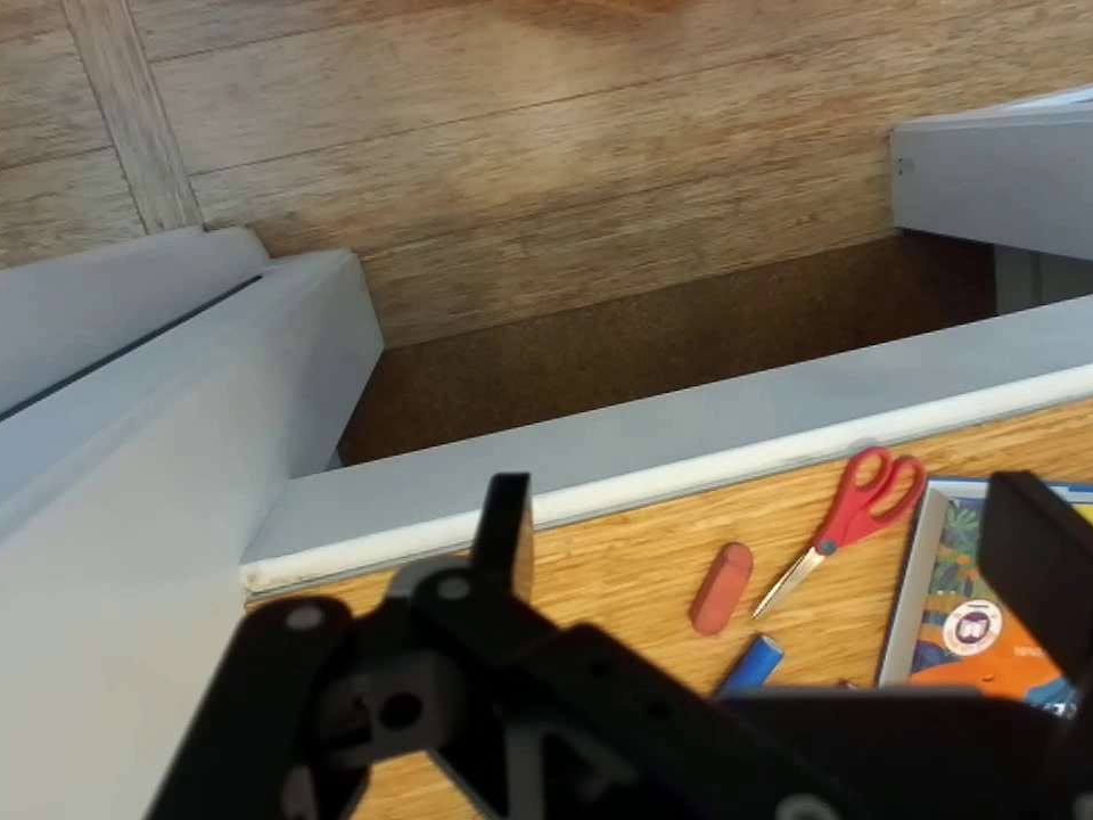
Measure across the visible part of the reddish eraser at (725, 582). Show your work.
Actual size ~ 5.9 cm
Edge pixels: (700, 633), (743, 546)
Size in pixels = sqrt((743 - 700)**2 + (633 - 546)**2) = 97 px
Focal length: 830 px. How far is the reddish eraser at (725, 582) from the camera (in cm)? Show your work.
Distance from the camera = focal length * actual size / size in pixels = 830 * 5.9 / 97 = 50.5 cm
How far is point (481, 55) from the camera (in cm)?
108.7
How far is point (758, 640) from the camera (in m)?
0.52
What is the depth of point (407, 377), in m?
1.21
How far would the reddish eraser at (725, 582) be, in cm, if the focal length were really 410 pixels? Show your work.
Distance from the camera = focal length * actual size / size in pixels = 410 * 5.9 / 97 = 24.9 cm
